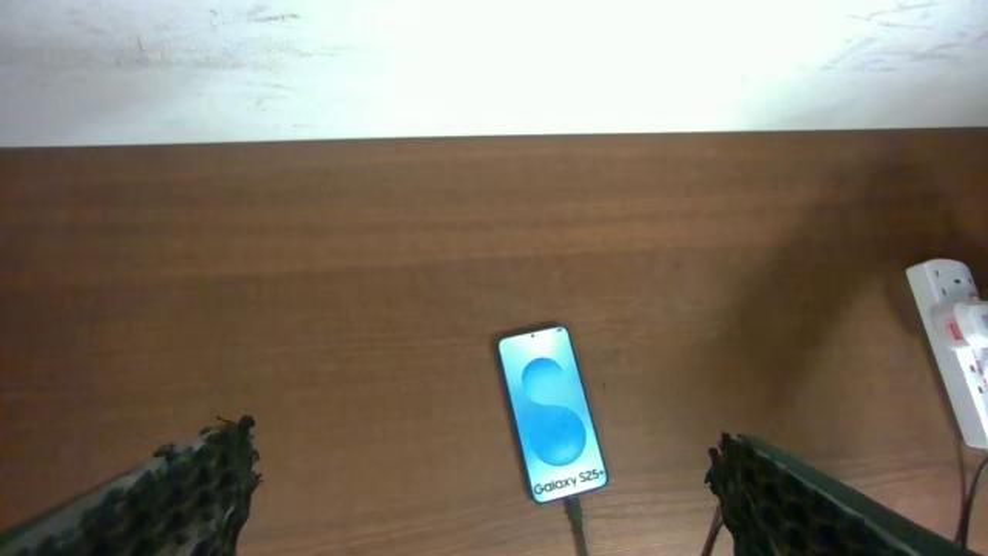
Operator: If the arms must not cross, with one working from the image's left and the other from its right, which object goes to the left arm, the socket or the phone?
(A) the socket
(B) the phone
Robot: B
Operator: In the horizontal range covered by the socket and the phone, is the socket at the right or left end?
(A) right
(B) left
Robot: A
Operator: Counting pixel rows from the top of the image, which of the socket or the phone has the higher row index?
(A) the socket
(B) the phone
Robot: B
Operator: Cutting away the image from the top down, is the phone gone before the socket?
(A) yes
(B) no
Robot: B
